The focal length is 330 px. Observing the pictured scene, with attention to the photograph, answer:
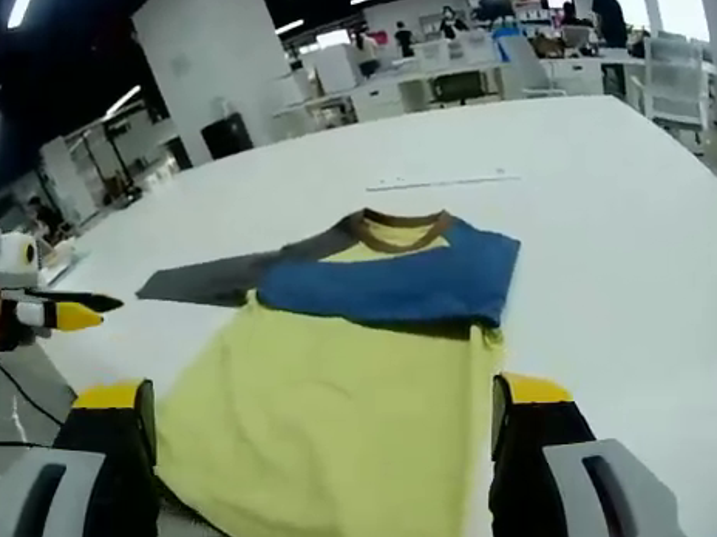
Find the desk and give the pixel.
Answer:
[604, 179]

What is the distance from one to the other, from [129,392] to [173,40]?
11.827ft

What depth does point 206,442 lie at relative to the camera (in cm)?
25.5

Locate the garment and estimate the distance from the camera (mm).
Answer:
[342,364], 304 mm

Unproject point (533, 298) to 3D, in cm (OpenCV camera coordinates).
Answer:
(18.0, 3.4, 30.0)

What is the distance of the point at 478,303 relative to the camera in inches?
11.84

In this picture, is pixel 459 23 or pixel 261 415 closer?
pixel 261 415

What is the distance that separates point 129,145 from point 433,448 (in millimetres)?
6660

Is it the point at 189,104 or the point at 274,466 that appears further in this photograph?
the point at 189,104

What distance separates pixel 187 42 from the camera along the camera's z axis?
2268 millimetres

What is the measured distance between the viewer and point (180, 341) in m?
0.396

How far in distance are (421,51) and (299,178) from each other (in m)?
1.880

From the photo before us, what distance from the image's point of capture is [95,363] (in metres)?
0.391

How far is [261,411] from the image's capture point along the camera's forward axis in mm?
276

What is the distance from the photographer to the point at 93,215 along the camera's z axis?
443.5cm

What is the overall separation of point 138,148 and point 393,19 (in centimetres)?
562.0

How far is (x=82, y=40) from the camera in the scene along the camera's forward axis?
2.004 meters

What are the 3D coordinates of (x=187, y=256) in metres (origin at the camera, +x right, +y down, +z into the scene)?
(-0.354, -0.019, 0.615)

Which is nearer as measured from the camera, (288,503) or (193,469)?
(288,503)
